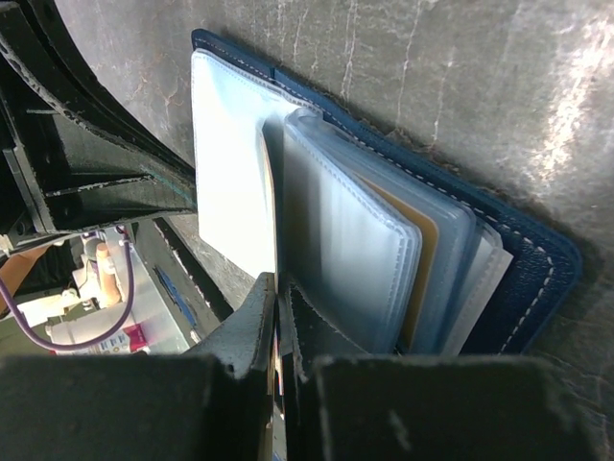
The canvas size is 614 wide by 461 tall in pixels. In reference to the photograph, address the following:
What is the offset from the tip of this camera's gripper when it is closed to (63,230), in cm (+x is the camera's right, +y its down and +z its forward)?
(-11.0, -1.8, 4.8)

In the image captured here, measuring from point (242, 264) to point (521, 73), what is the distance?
0.463 ft

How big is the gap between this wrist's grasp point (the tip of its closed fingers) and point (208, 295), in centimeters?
17.8

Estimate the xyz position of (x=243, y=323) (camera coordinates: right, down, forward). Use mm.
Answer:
(-15, 21, 94)

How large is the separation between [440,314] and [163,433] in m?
0.088

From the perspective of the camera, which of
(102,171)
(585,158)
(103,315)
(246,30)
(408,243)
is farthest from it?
(103,315)

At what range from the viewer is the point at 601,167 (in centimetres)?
7.0

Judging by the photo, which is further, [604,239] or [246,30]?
[246,30]

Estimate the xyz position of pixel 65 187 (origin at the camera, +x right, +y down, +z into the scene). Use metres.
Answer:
(-0.114, -0.020, 0.188)

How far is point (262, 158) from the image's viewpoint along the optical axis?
0.490 ft

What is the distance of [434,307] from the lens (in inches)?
4.18

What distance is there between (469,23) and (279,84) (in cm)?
7.1

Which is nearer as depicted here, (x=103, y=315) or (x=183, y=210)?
(x=183, y=210)

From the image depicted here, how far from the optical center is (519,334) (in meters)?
0.093

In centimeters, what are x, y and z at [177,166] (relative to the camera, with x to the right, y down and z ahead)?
(-6.5, -3.2, 20.2)

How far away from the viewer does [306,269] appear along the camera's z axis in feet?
0.464

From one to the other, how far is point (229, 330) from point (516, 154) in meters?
0.068

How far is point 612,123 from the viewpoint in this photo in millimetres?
67

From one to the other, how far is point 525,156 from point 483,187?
11 millimetres

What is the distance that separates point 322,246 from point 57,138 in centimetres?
13.9

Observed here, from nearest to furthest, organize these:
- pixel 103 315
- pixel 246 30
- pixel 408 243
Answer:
1. pixel 408 243
2. pixel 246 30
3. pixel 103 315

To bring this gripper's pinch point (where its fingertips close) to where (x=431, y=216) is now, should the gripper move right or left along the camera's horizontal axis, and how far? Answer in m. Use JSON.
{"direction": "right", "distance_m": 0.039}

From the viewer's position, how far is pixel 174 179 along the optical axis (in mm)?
201

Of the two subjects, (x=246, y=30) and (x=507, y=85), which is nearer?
(x=507, y=85)

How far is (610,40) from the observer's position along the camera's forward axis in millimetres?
64

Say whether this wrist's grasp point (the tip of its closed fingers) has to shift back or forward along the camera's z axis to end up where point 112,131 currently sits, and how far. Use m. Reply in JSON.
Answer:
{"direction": "forward", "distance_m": 0.032}

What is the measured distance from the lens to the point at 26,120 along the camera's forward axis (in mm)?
167
